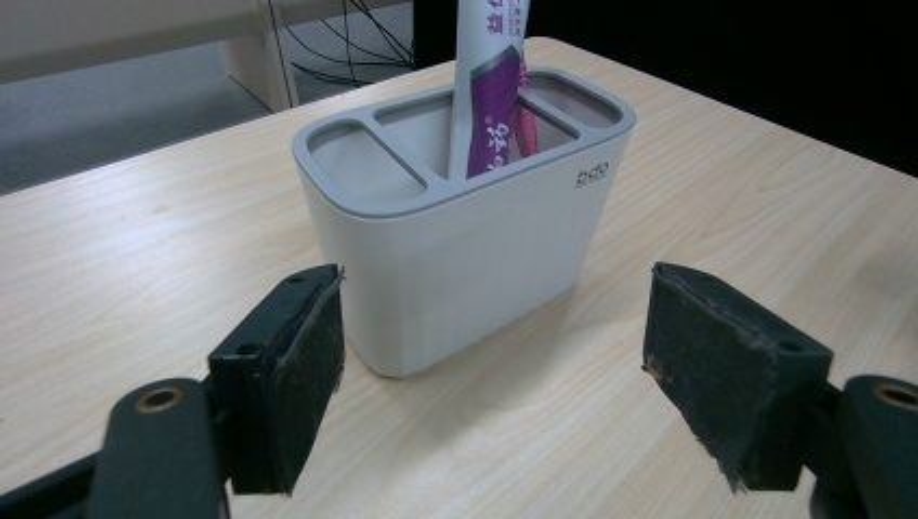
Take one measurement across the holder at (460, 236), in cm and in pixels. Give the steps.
Physical span ~ 13.8 cm
Edge pixels: (325, 258), (614, 174)
Apparent span = sqrt((614 - 325)**2 + (258 - 174)**2) = 301 px
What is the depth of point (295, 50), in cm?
196.8
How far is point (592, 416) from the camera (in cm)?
23.1
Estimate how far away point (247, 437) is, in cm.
6.7
